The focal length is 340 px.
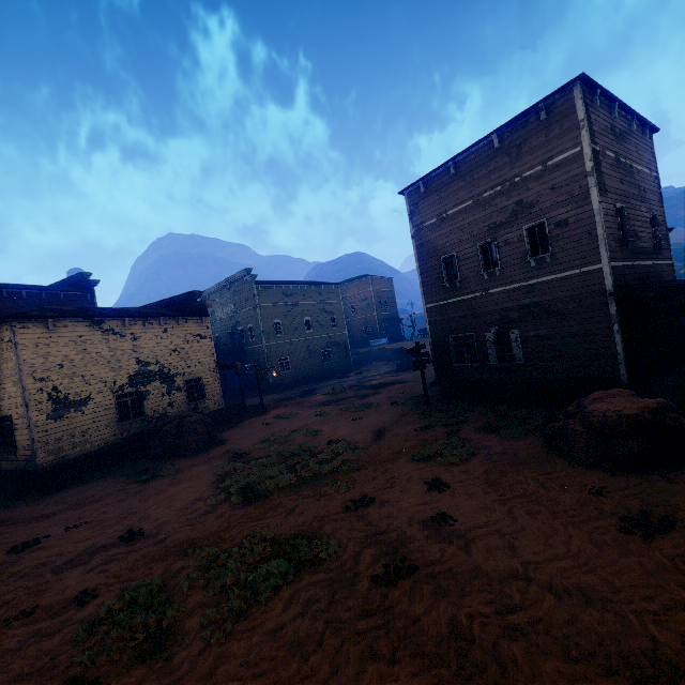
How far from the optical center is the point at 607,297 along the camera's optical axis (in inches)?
450

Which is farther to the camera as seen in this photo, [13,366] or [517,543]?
[13,366]

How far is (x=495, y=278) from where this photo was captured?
1455cm

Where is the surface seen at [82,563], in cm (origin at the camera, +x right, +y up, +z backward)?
(-589, -501, -777)

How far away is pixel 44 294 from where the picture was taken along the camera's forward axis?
2420 cm

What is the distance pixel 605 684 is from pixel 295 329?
35143mm

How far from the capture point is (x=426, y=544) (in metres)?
6.27

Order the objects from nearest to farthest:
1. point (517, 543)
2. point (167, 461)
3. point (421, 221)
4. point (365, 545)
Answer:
1. point (517, 543)
2. point (365, 545)
3. point (167, 461)
4. point (421, 221)

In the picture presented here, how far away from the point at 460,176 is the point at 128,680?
1784 centimetres

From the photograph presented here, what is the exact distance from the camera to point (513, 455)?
374 inches

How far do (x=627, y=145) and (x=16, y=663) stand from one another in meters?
22.4

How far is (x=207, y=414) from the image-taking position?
69.3 ft

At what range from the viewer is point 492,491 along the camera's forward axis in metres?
7.72

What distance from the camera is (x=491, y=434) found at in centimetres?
1150

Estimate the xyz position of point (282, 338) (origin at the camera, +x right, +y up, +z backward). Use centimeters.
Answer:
(-636, 39, -3600)

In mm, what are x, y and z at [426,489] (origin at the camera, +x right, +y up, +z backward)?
(2051, -3592, -8359)

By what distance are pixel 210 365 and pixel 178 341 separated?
2.67 m

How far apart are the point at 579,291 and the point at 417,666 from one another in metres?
12.3

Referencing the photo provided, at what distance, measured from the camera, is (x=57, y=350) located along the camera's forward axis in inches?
579

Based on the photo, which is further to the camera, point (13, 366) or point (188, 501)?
point (13, 366)

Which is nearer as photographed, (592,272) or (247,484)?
(247,484)

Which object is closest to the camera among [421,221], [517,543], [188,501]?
[517,543]

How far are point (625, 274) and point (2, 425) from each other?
25.3m
